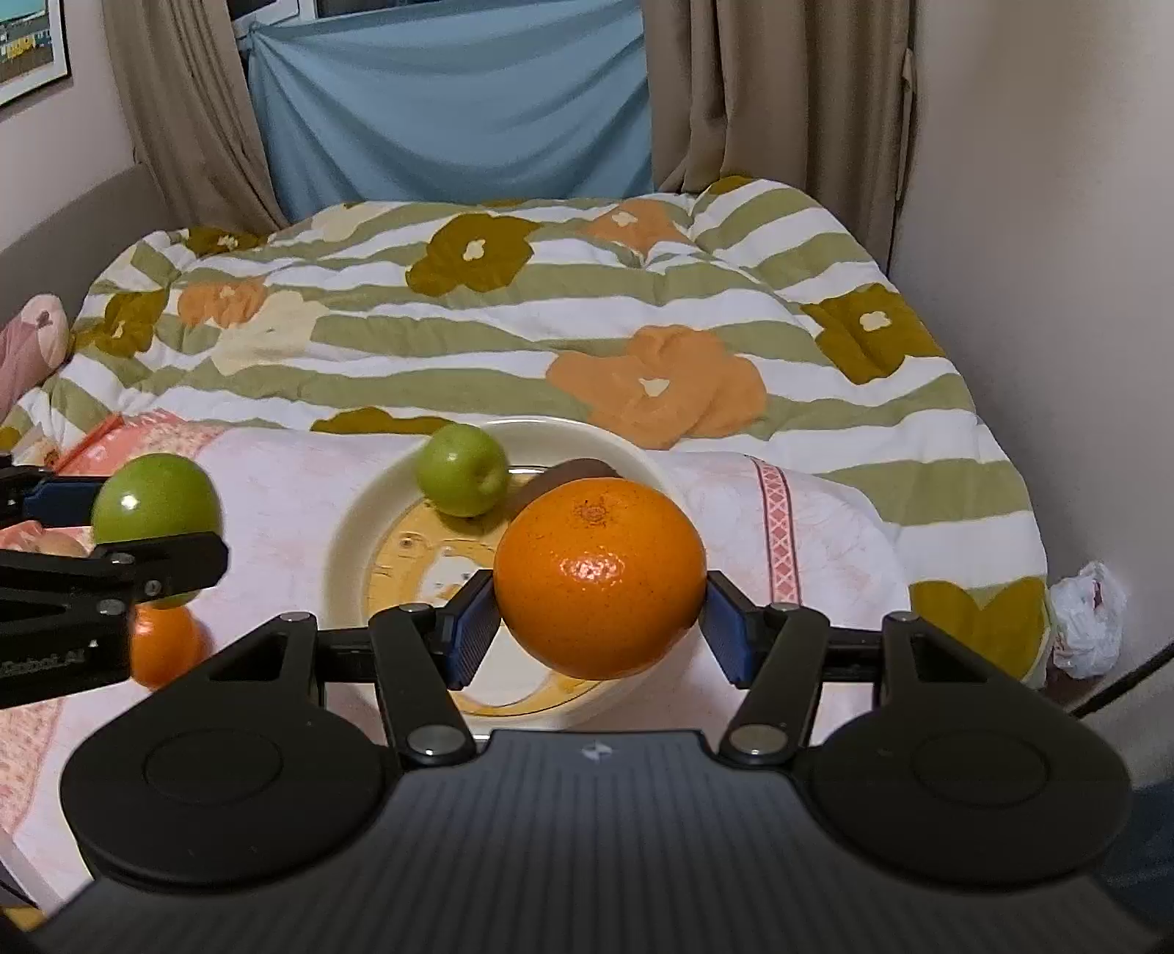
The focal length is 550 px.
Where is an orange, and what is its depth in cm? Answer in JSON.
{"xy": [601, 568], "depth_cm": 11.6}
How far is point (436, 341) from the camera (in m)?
0.790
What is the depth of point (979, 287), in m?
0.831
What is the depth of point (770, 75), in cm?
90.5
